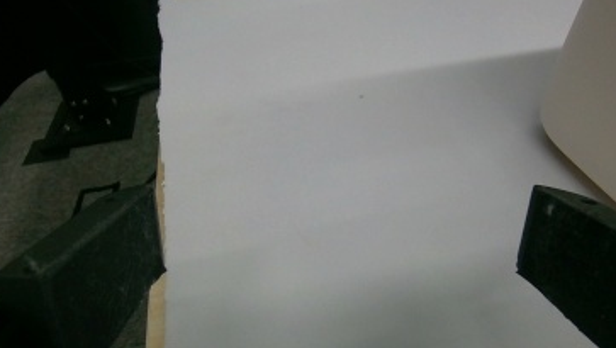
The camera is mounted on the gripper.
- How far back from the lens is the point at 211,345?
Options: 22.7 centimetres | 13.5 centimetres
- 13.5 centimetres
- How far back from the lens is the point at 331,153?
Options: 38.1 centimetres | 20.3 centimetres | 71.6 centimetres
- 20.3 centimetres
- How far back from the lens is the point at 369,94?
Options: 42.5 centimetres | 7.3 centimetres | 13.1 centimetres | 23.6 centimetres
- 23.6 centimetres
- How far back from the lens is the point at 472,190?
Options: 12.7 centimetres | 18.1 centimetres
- 18.1 centimetres
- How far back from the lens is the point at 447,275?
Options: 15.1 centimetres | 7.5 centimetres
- 15.1 centimetres
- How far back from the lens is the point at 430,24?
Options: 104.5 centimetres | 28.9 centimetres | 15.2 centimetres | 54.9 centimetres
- 28.9 centimetres
